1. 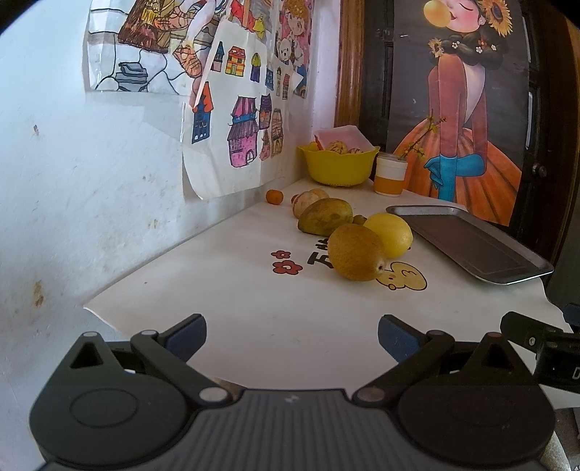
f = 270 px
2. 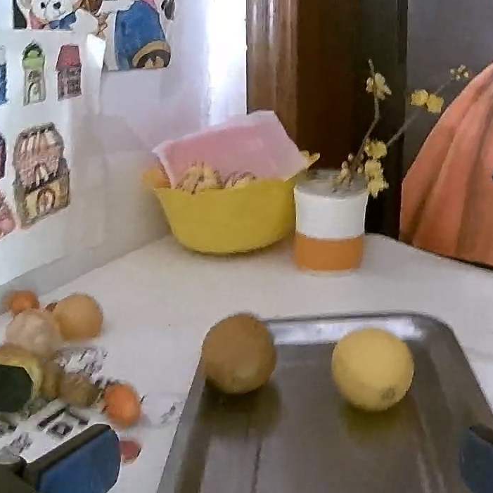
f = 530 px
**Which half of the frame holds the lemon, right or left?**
Right.

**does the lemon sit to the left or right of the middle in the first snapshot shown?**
Right.

